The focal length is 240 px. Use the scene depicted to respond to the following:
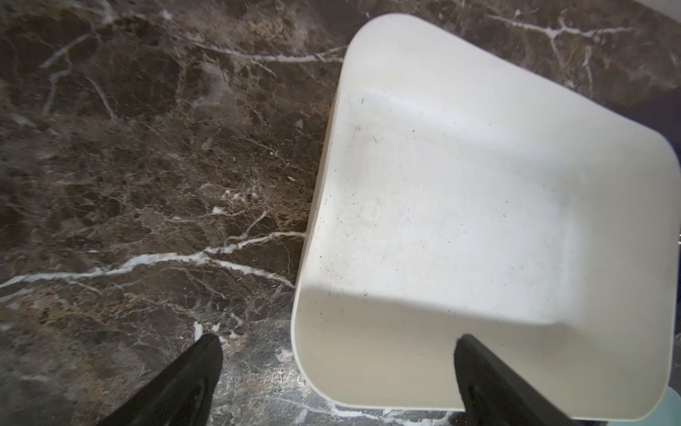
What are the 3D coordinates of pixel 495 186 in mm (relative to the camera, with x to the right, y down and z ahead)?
(182, -29, 275)

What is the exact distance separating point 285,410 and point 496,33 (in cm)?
44.9

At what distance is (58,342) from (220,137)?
0.622 feet

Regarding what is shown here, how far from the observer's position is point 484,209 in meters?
0.270

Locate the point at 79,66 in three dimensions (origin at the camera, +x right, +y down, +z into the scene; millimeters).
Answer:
(-205, -109, 189)

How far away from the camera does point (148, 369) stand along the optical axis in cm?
19.2

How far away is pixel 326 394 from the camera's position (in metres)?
0.150

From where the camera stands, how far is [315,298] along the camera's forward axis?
224 mm

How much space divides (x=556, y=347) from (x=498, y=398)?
1.086ft

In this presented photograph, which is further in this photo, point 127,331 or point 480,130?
point 480,130

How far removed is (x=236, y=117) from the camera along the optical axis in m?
0.215

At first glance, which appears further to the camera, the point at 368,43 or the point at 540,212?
the point at 540,212

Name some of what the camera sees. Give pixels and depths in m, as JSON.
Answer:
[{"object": "bare table", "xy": [147, 185], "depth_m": 0.197}]

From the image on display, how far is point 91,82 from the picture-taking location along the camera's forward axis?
190 mm

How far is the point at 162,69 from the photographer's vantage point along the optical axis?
203 mm

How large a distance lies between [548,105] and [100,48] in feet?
1.288

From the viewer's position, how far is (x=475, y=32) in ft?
0.924
